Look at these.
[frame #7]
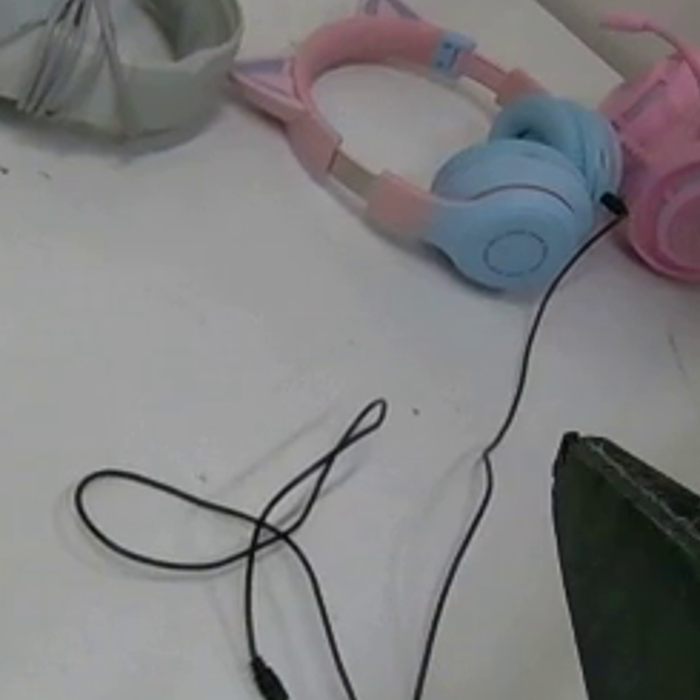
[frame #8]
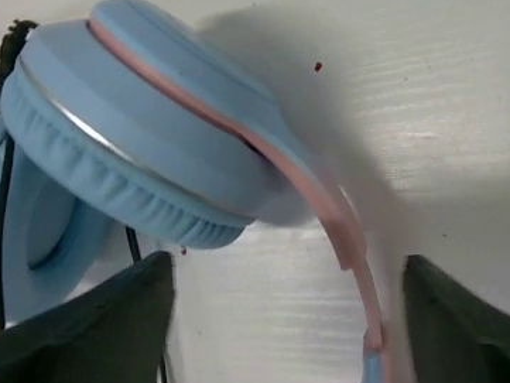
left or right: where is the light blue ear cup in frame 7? right
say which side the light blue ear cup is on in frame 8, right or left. left
